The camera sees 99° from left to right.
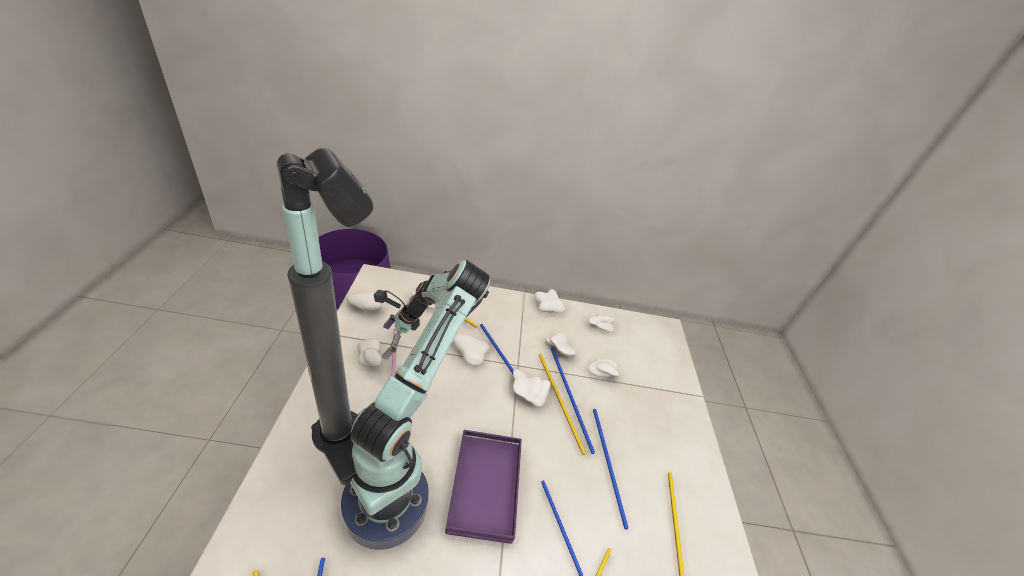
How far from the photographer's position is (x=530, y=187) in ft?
7.50

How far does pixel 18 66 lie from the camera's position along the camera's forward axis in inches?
67.53

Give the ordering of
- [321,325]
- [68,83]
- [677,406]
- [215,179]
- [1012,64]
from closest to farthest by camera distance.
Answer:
[321,325]
[677,406]
[1012,64]
[68,83]
[215,179]

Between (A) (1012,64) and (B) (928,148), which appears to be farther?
(B) (928,148)

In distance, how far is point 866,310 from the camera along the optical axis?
86.39 inches

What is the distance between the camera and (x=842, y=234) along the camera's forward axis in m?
2.32

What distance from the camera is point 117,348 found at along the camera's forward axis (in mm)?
1958

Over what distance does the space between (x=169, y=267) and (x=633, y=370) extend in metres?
2.48

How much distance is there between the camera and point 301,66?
1.99m

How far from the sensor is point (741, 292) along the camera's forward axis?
8.600 feet

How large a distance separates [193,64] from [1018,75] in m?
3.44

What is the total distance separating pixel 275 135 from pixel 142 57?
820mm

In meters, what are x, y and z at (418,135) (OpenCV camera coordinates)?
(-0.458, -0.748, 2.153)

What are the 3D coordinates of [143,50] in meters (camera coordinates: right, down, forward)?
(-1.890, -1.218, 2.253)

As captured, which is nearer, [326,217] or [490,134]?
[490,134]

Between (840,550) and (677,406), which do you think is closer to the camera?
(677,406)

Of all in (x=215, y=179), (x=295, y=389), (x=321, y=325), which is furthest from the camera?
(x=215, y=179)

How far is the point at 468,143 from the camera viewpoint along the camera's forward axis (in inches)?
85.03

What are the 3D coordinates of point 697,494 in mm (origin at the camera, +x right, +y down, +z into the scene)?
(441, 491, 1044)

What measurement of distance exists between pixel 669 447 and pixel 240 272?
2.36 meters

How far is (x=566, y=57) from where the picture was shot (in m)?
1.88

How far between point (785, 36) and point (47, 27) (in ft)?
9.84

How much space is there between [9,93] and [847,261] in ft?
12.67
